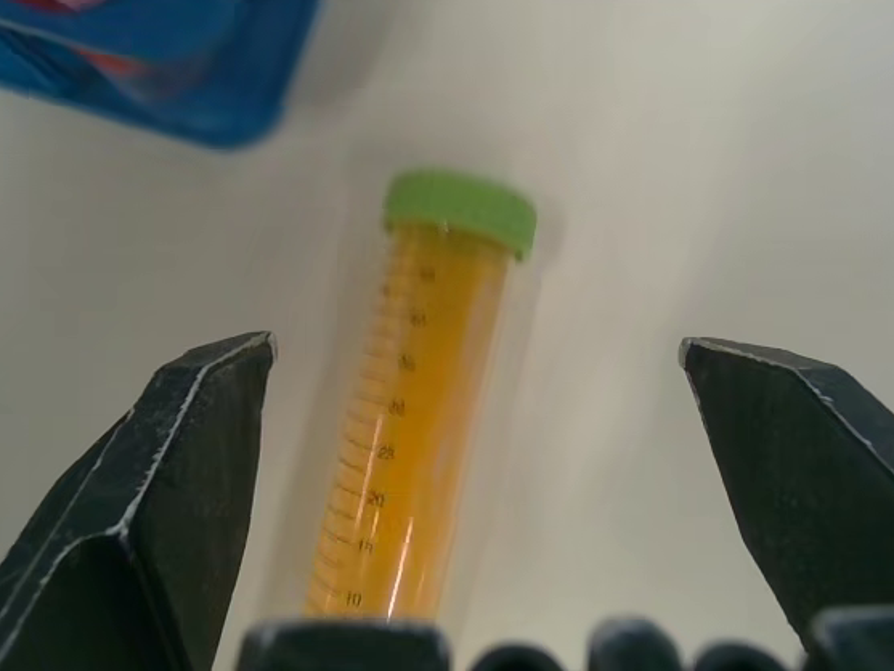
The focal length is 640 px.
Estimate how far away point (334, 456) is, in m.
0.160
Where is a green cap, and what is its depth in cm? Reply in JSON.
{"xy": [445, 198], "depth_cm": 14.8}
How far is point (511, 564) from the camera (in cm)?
15.8
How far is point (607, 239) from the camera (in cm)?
17.1
